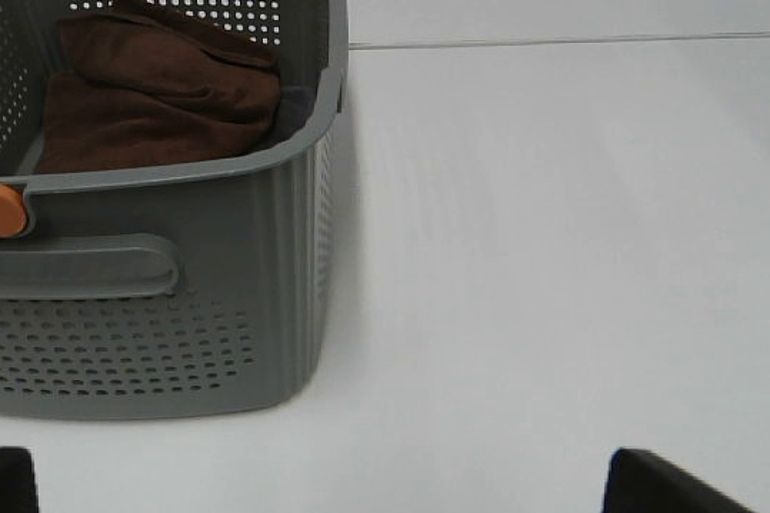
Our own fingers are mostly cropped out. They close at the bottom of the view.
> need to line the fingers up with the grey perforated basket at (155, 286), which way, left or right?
Left
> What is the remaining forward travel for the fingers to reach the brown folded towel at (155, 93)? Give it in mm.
Roughly 411 mm
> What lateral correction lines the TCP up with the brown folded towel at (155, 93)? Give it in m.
0.110 m to the left
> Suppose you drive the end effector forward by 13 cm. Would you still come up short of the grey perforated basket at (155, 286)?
Yes
